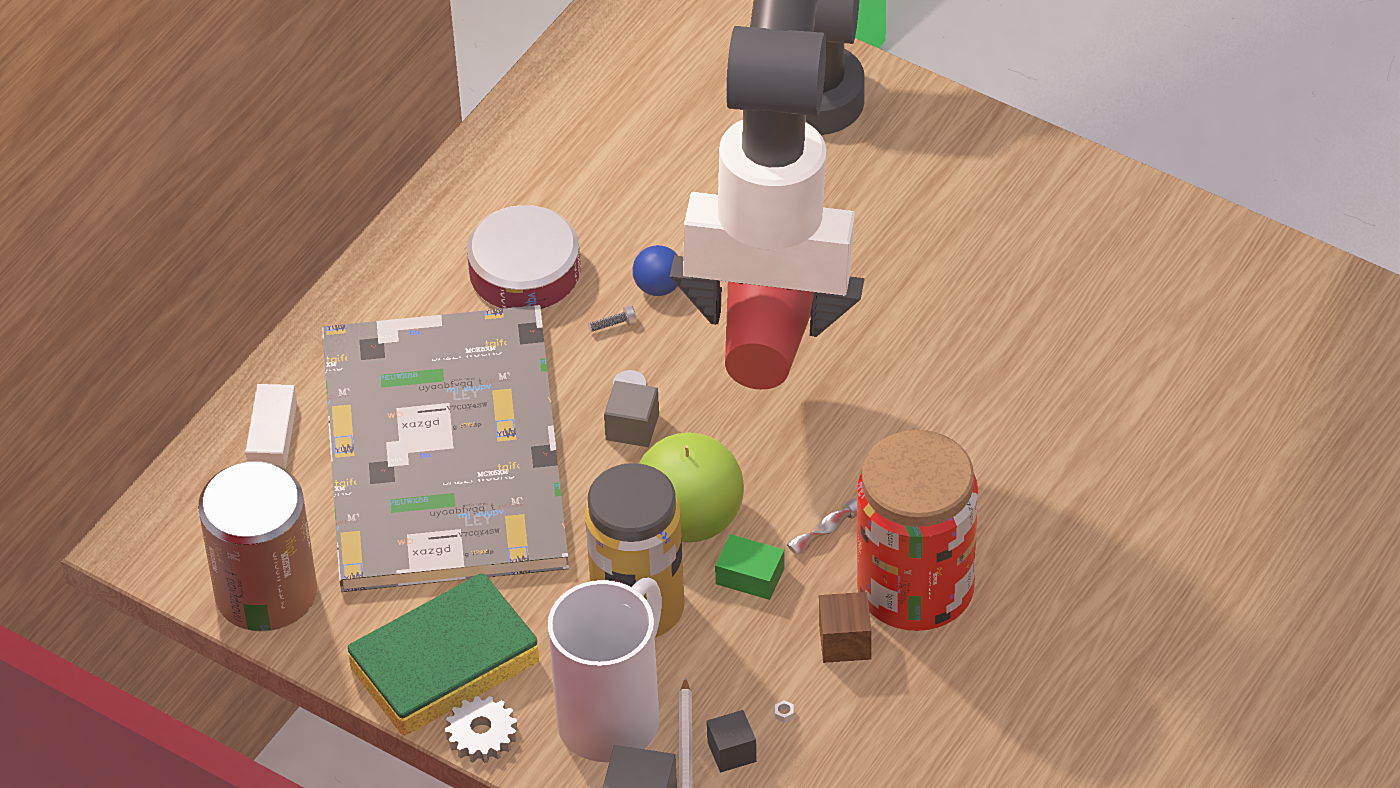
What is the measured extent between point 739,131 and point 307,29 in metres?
0.65

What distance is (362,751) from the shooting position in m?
4.08

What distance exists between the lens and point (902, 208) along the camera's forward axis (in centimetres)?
336.2

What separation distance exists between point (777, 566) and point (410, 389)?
322 mm

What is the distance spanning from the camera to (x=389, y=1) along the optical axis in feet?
12.09

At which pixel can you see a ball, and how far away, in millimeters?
(654, 270), 3283 millimeters

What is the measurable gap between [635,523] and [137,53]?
634mm

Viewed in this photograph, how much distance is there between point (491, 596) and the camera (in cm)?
309.8

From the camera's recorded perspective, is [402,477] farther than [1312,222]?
No

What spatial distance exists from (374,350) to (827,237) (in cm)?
39.2

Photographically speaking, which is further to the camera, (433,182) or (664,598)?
(433,182)

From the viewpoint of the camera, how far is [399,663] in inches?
120.59

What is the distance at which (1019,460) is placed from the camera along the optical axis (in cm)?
320.0

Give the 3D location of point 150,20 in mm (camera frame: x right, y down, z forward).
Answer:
(-423, -288, 3359)

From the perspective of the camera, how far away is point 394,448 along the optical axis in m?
3.20

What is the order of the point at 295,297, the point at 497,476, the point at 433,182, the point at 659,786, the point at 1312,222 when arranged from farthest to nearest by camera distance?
the point at 1312,222
the point at 295,297
the point at 433,182
the point at 497,476
the point at 659,786

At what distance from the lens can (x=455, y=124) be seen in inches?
153.08

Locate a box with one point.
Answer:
(271,424)

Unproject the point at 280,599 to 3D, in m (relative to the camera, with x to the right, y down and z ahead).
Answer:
(-0.297, 0.146, 3.090)
